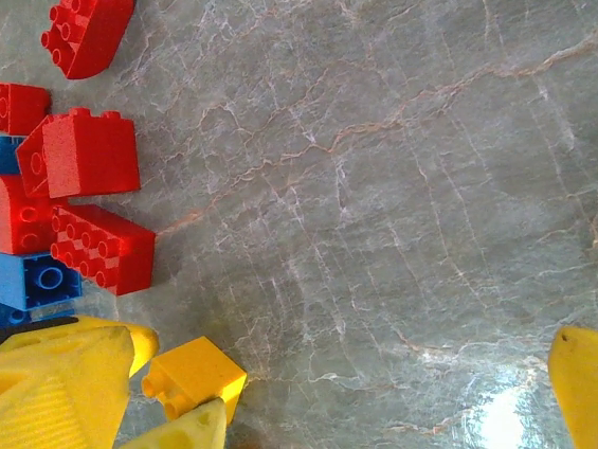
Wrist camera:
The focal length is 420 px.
whats the distance gripper tips -> the blue brick at pixel <34, 282>
24 centimetres

For alignment with the red lego at pixel <22, 104>, is a left correction of the hand required?
yes

How far is the red block at pixel <90, 19> from the end of the gripper fingers?
21 centimetres

Calculate the tool-frame translation, excluding approach, that aligns the gripper with the yellow lego at pixel <194, 374>.
6 centimetres left, then 8 centimetres down

Along the gripper's axis, how far is the red lego at pixel <22, 104> ahead of the jaws?
19 centimetres

4 centimetres forward along the gripper axis — would that still leave it short of the yellow lego at pixel <194, 374>?
yes

